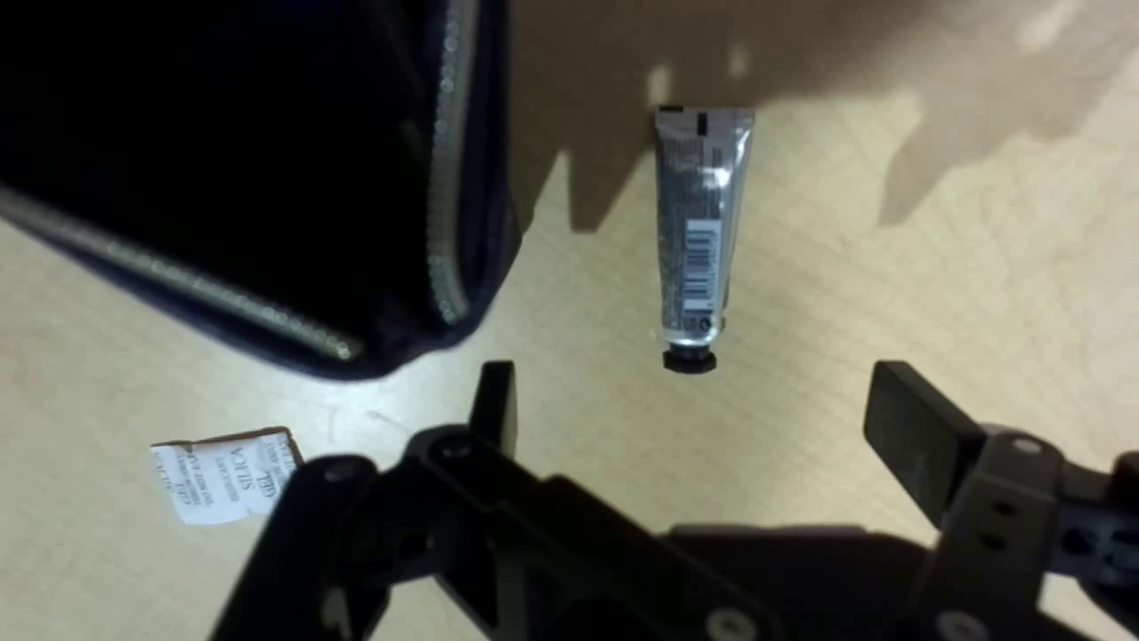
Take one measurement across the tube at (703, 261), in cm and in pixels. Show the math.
True size ≈ 8.1 cm
Edges: (703, 108), (703, 370)
Apparent size = 370 - 108 = 262 px
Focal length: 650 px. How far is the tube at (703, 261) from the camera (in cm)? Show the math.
Depth = focal length * true size / apparent size = 650 * 8.1 / 262 = 20.1 cm
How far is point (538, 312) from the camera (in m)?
0.217
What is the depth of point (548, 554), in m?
0.085
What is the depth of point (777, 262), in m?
0.213
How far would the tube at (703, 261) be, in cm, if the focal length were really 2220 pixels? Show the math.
Depth = focal length * true size / apparent size = 2220 * 8.1 / 262 = 68.6 cm
